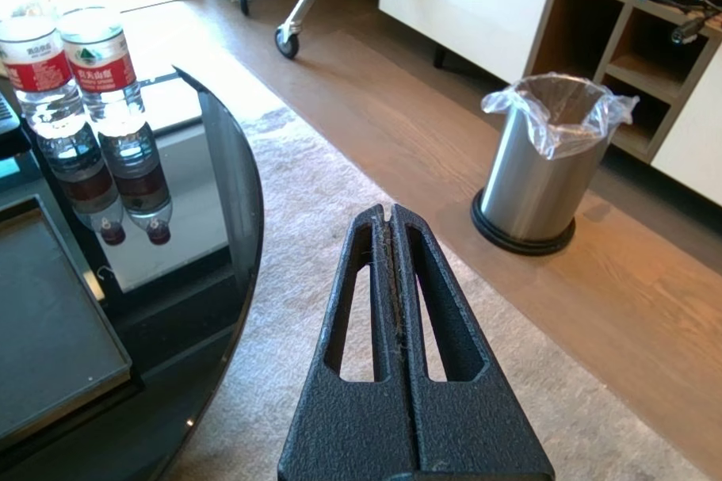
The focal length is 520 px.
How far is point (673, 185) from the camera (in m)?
1.283
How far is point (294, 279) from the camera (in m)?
1.050
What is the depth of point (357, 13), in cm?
194.6
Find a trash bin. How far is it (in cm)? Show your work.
Pixel: (566, 111)
Endpoints: (508, 249), (569, 76)
Apparent span = √((569 - 508)² + (249 - 76)²) = 183 px
Actual span ≈ 36.6 cm
Depth = focal length · actual span / apparent span = 520 · 36.6 / 183 = 104.0 cm
